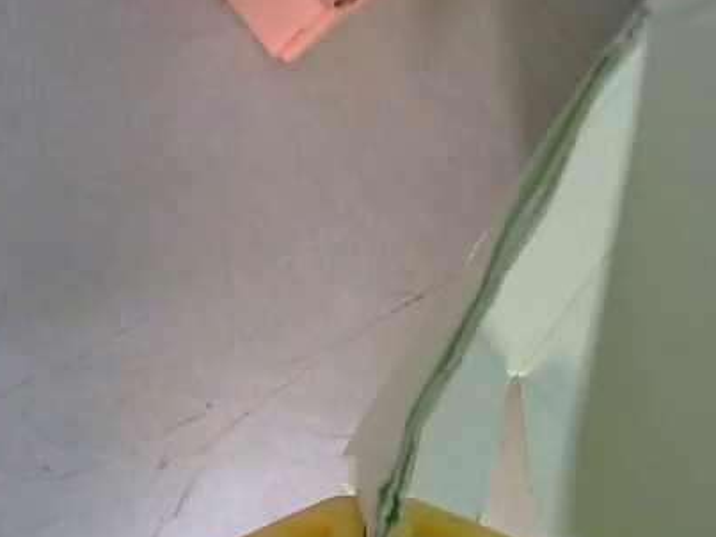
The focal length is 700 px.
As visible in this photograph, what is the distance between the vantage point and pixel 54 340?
0.153 meters

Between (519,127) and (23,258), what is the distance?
133 mm

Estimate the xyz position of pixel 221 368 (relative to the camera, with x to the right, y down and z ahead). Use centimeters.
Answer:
(-3.3, 2.4, 16.8)

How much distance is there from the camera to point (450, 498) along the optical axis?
0.189 metres

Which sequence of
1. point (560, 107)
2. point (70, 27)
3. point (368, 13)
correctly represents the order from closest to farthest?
point (70, 27), point (368, 13), point (560, 107)

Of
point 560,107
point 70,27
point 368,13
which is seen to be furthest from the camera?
point 560,107

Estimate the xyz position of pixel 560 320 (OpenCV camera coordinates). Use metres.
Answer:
(0.058, 0.015, 0.200)

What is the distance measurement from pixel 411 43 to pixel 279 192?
0.177ft

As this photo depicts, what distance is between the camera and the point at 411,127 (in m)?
0.185

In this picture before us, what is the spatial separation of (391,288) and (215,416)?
0.181 ft

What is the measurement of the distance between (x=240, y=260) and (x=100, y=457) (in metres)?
0.055

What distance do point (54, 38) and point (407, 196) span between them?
0.091 m

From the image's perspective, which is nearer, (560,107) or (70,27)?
(70,27)

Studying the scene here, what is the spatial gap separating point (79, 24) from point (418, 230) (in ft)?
0.311

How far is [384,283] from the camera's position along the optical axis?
0.183m

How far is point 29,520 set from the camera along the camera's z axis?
0.501 ft

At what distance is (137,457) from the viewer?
0.528 ft

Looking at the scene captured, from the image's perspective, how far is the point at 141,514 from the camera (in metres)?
0.162

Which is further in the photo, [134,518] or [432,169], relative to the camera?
[432,169]

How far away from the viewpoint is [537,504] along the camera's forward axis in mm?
200

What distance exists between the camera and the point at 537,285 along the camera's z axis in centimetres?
19.6

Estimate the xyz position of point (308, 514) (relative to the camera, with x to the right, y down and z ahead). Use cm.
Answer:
(-0.6, 2.9, 8.3)

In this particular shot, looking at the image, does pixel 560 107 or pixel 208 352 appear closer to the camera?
pixel 208 352
